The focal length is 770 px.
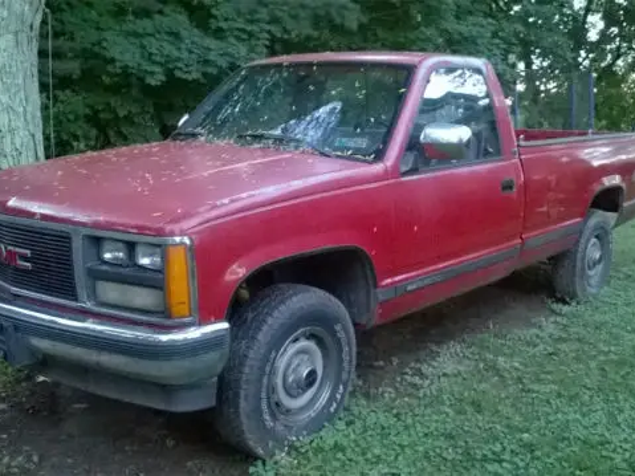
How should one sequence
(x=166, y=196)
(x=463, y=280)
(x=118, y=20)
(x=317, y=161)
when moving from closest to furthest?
1. (x=166, y=196)
2. (x=317, y=161)
3. (x=463, y=280)
4. (x=118, y=20)

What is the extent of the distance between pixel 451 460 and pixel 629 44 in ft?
52.7

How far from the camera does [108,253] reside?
10.6 feet

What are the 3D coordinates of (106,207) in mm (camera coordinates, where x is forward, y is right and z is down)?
(3275, -883, -128)

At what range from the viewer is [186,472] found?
3.53m

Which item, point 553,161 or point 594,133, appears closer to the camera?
point 553,161

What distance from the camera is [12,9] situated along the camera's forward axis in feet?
18.8

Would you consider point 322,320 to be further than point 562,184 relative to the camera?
No

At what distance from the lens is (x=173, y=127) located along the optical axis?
9490 millimetres

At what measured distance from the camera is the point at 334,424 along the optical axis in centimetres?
393

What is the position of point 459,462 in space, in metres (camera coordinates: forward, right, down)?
(3.58, 0.66, 1.05)

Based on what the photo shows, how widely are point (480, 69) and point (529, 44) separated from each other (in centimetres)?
851

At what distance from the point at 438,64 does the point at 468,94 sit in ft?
1.20

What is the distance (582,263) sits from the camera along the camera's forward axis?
6.22 m

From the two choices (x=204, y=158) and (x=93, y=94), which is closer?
(x=204, y=158)

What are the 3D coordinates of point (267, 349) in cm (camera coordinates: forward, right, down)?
(349, -23, 50)

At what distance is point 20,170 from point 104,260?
3.85 feet

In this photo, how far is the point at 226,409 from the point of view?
11.3 feet

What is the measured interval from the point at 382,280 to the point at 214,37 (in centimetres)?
567

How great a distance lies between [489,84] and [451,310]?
189 cm

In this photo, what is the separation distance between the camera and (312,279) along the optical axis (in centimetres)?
418

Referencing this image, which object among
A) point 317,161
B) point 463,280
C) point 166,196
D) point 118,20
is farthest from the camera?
point 118,20

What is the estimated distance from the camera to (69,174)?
3876mm
